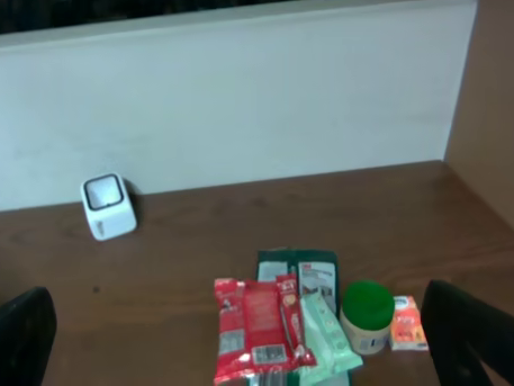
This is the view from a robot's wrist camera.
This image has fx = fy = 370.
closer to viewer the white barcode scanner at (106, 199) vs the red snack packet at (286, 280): The red snack packet.
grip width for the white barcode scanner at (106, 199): 8.6cm.
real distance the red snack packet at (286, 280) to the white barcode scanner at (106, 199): 40.2cm.
